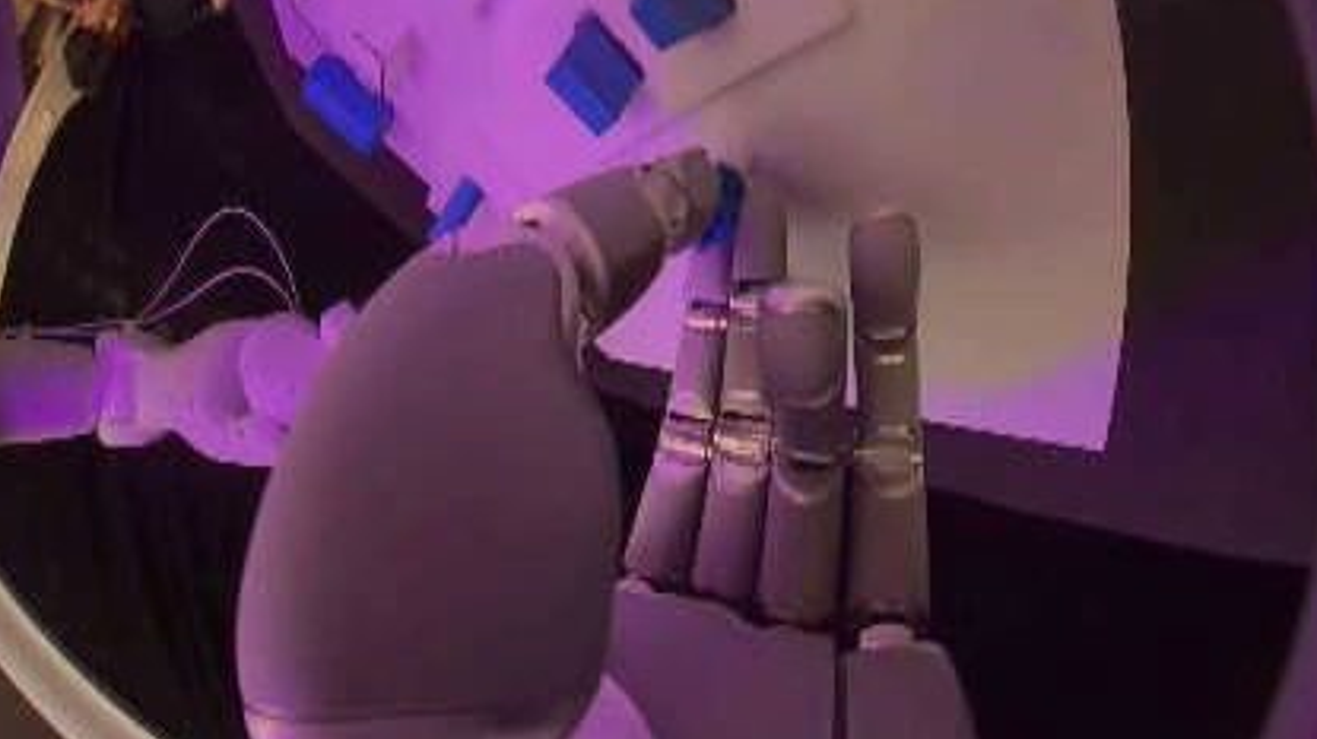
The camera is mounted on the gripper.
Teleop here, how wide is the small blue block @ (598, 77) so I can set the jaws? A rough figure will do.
About 2 cm, judging by the image.

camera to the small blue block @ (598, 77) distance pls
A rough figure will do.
About 10 cm from the camera.

